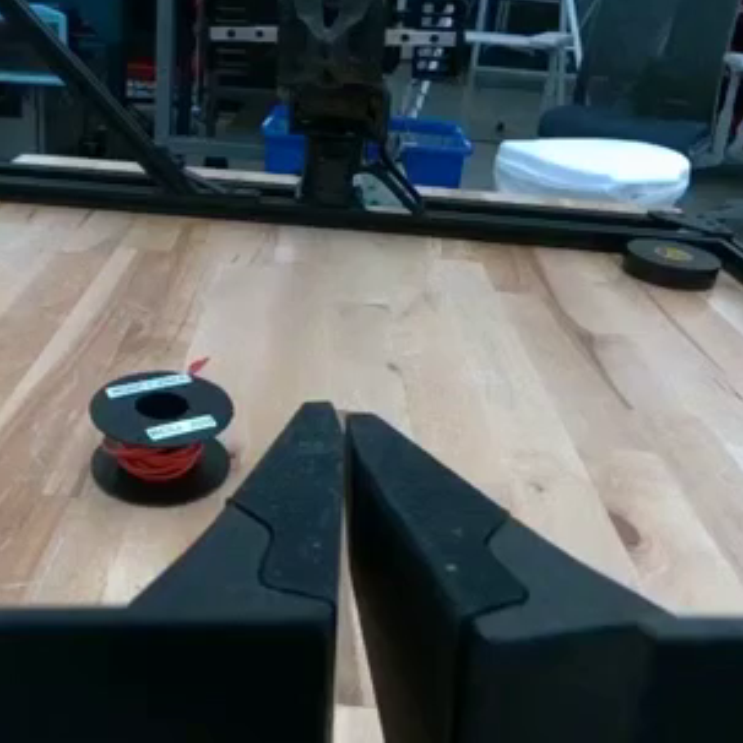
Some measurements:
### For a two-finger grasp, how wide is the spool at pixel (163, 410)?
Around 49 millimetres, I'd say.

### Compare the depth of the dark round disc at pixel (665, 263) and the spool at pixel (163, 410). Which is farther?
Looks like the dark round disc.

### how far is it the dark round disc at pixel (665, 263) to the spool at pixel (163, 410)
Straight line: 483 millimetres.

